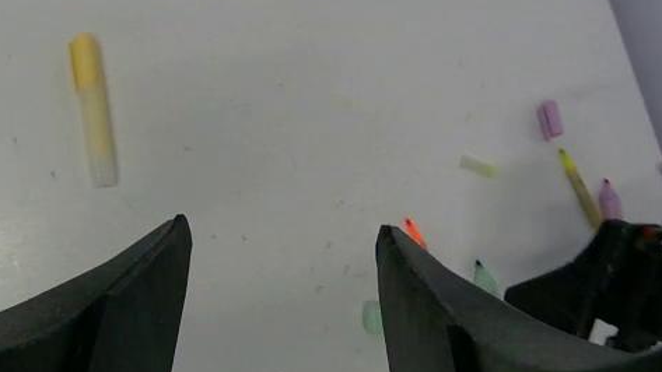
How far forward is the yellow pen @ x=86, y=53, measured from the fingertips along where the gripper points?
250 mm
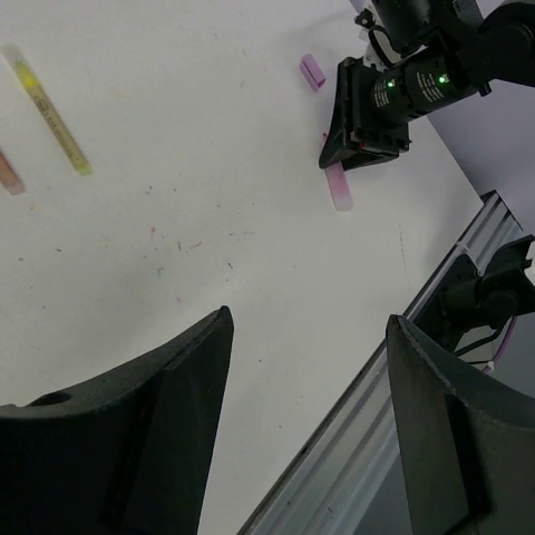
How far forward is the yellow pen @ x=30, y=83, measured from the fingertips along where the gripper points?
272 mm
